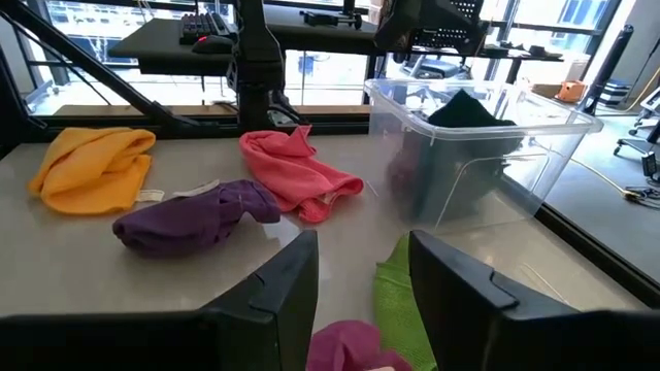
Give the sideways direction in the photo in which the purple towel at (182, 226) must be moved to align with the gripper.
right
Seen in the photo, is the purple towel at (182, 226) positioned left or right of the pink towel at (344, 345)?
left
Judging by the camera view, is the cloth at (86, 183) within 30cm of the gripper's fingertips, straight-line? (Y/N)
N
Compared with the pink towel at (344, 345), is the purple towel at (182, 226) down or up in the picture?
up
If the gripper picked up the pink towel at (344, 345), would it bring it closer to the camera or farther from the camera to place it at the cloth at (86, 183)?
farther
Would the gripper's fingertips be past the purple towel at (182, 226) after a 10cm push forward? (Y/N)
N
